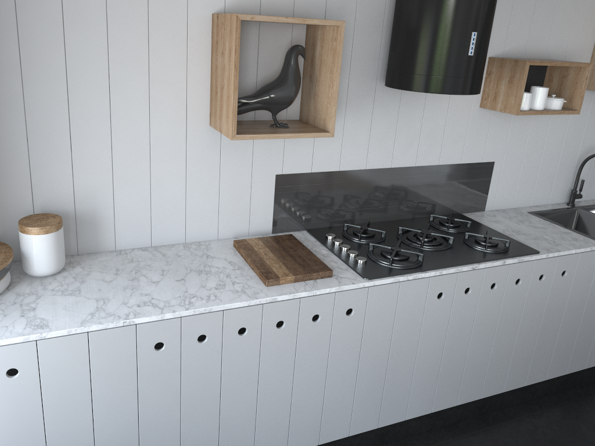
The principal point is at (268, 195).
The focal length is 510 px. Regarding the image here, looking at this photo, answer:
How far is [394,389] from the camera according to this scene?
2.32m

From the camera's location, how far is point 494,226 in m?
2.76

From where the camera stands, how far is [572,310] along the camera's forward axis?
8.70 feet

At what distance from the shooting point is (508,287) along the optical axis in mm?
2398

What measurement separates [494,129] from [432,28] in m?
1.01

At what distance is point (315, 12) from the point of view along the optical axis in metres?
2.22

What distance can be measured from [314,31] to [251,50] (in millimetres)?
275

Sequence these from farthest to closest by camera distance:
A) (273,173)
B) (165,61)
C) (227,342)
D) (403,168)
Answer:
(403,168) > (273,173) > (165,61) > (227,342)

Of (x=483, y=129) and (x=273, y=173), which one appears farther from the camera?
(x=483, y=129)

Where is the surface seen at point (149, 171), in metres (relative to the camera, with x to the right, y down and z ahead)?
(-0.50, -0.10, 2.16)

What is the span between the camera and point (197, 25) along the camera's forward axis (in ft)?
6.72

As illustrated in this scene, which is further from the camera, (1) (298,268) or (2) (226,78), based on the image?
(1) (298,268)

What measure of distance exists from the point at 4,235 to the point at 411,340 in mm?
1752

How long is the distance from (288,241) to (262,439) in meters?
0.83

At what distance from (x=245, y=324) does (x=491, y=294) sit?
1.21 metres

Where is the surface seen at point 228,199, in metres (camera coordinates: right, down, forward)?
(-0.18, 0.02, 2.34)

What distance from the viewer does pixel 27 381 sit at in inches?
64.3

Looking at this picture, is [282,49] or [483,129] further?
[483,129]

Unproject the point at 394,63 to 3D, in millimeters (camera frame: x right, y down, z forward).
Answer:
(546, -575, 2226)

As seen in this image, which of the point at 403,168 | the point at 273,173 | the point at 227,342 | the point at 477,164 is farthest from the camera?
the point at 477,164

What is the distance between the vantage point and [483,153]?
2.85 m

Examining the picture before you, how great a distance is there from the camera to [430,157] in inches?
107

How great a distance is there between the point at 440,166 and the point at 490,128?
361 mm
